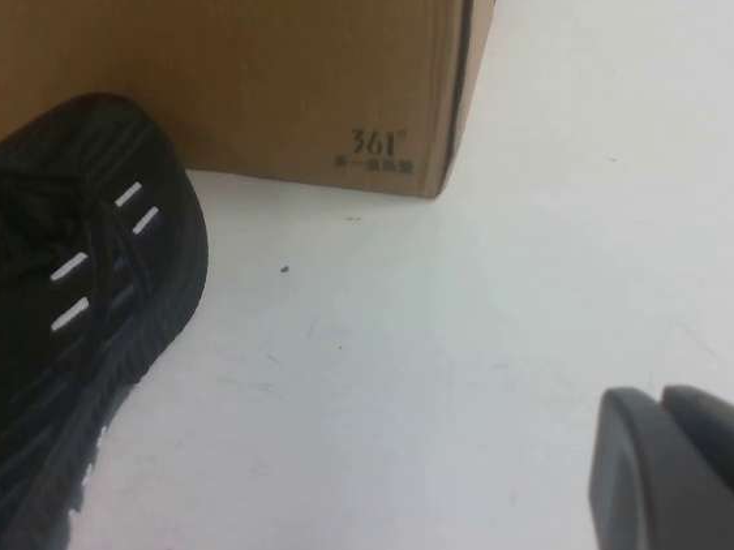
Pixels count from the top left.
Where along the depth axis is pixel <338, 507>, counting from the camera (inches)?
Pixel <338, 507> sits about 10 in away.
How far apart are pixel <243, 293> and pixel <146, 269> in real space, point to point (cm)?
Just about 5 cm.
